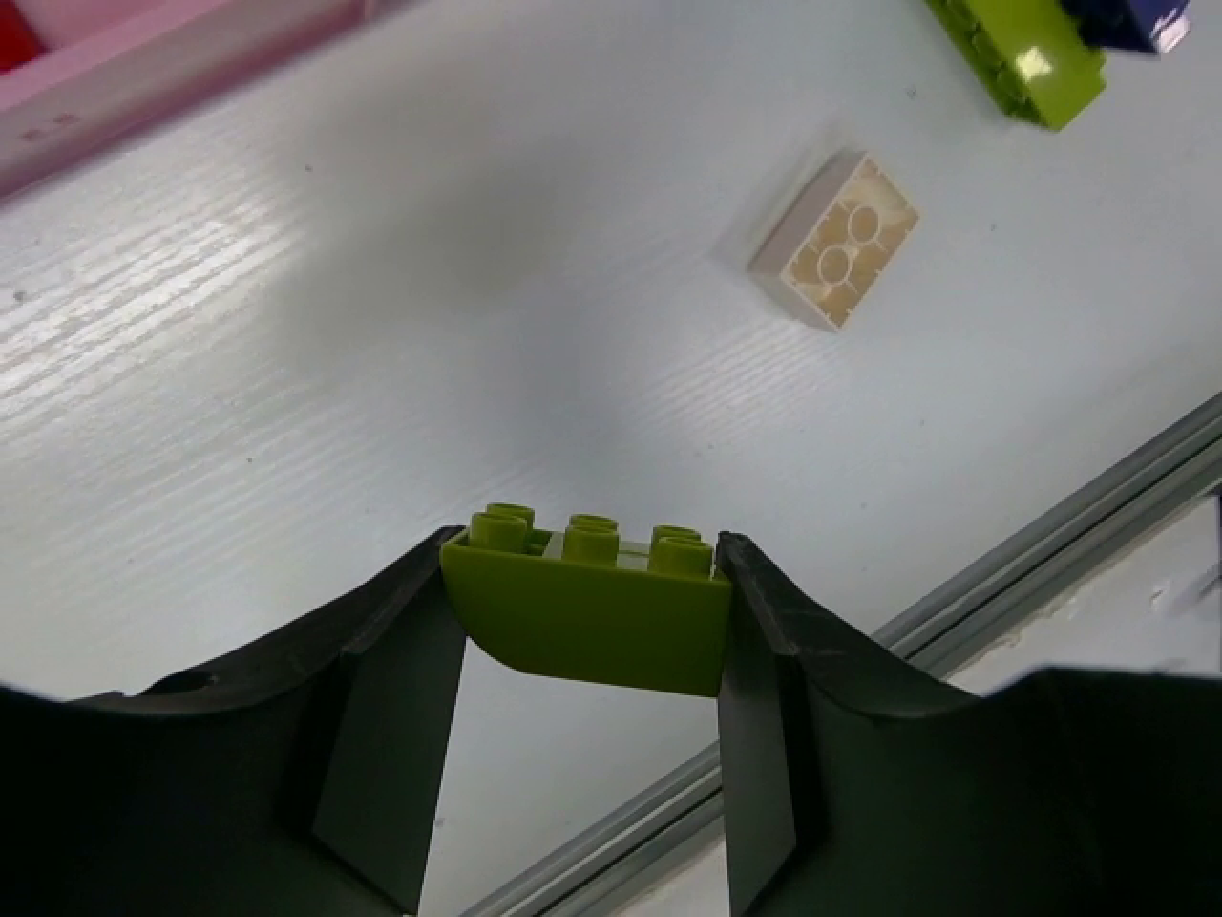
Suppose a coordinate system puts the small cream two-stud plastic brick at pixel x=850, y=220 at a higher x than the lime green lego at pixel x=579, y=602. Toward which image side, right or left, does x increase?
right
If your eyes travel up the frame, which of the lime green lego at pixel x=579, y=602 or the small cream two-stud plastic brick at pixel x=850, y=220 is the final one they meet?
the small cream two-stud plastic brick
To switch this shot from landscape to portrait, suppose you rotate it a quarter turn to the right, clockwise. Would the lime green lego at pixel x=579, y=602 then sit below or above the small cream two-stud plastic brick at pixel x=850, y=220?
above
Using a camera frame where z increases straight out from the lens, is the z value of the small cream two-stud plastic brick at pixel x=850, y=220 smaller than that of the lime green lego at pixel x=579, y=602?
no
